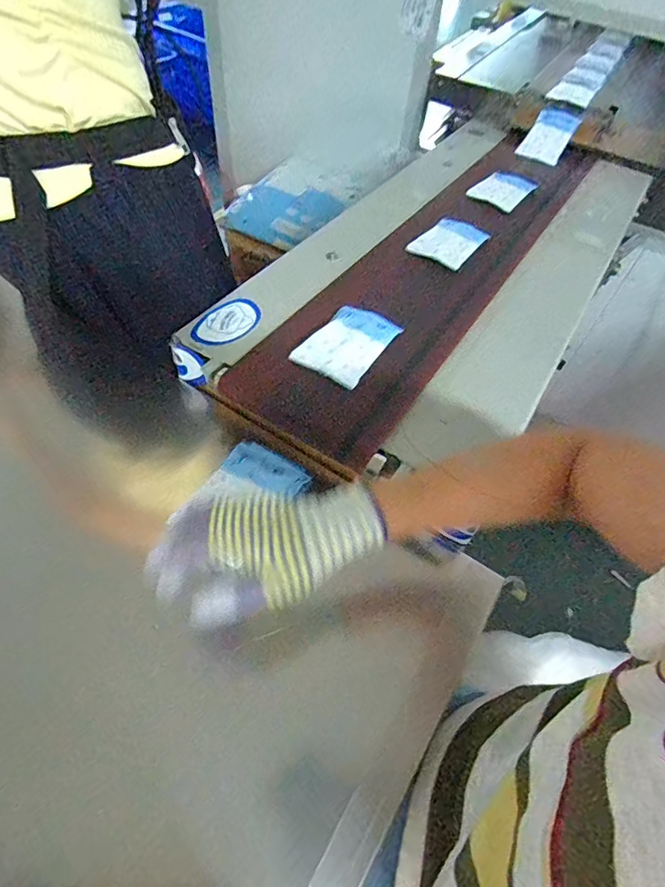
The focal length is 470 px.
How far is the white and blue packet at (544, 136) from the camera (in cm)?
97.0
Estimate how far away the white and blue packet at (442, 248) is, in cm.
74.5
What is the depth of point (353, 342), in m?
0.57
